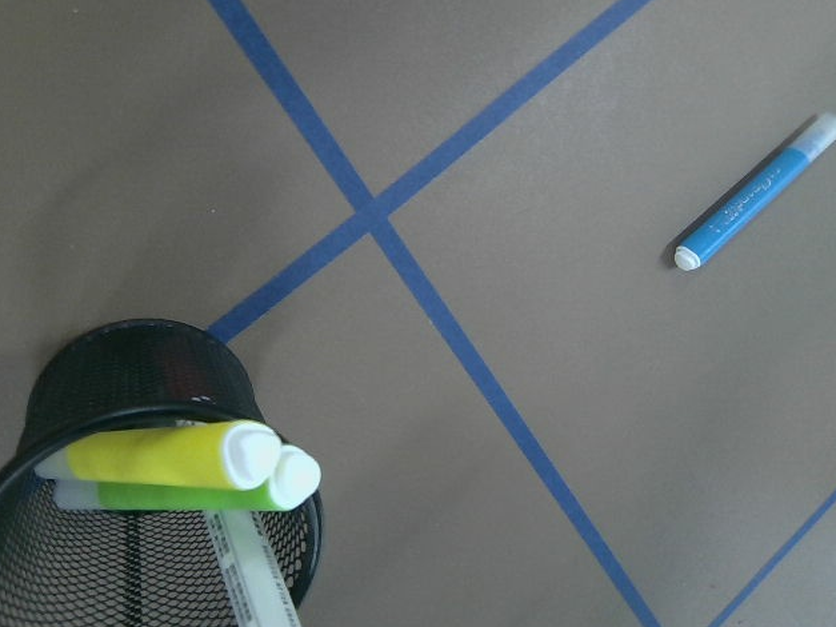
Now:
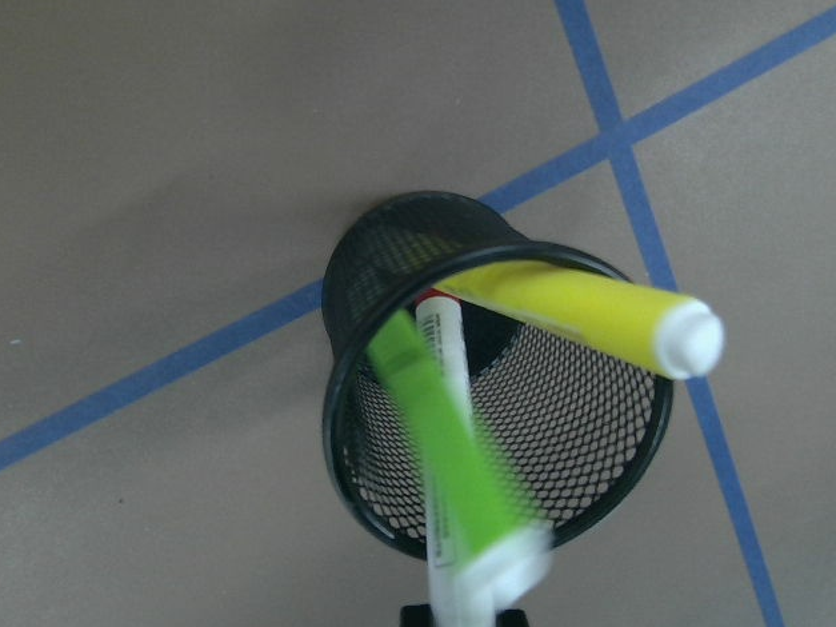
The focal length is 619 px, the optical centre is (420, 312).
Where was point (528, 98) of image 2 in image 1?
[279, 195]
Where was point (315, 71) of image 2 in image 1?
[60, 211]
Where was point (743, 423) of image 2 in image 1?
[551, 427]
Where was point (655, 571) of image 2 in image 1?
[509, 573]
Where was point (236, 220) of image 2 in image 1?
[12, 364]
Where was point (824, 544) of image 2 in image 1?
[651, 509]
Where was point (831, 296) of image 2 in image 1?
[598, 303]
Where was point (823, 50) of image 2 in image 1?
[535, 104]
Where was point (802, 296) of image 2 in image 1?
[573, 309]
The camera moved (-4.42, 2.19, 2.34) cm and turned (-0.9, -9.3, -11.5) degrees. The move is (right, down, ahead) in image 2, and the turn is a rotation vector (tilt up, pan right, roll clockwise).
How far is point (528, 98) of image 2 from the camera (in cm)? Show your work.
Same point in image 1: (279, 195)
Lens distortion: small
With the camera's turn undone = (279, 195) rotated by (0.9, 9.3, 11.5) degrees = (407, 172)
Parallax in x = 407 - 528 = -121 px
Pixels from centre = 407 - 420 = -13 px
Depth = (focal length × move right - pixels from centre × move ahead) / parallax = (619 × (-4.42) - (-13) × 2.34) / (-121) = (-2735.98 - (-30.42)) / (-121) = -2705.56 / (-121) = 22.4 cm
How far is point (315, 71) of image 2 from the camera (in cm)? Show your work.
Same point in image 1: (60, 211)
Lens distortion: small
With the camera's turn undone = (60, 211) rotated by (0.9, 9.3, 11.5) degrees = (208, 153)
Parallax in x = 208 - 315 = -107 px
Pixels from centre = 208 - 420 = -212 px
Depth = (focal length × move right - pixels from centre × move ahead) / parallax = (619 × (-4.42) - (-212) × 2.34) / (-107) = (-2735.98 - (-496.08)) / (-107) = -2239.9 / (-107) = 20.9 cm
